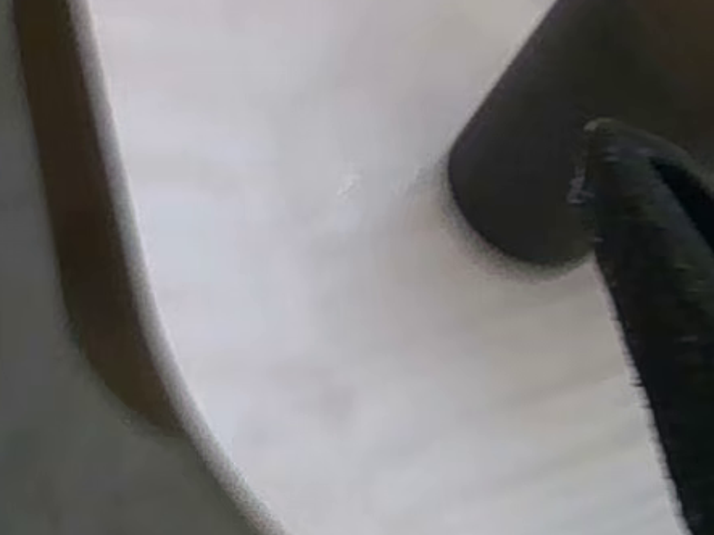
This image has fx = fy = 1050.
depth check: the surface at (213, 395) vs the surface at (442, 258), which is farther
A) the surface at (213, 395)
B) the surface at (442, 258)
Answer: B) the surface at (442, 258)
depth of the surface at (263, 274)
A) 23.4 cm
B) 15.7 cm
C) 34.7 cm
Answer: C) 34.7 cm
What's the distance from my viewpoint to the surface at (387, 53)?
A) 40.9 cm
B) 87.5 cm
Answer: A) 40.9 cm
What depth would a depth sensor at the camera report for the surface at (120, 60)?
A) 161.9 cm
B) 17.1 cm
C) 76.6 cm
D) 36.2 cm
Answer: D) 36.2 cm
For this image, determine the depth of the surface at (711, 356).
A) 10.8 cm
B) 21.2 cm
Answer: A) 10.8 cm
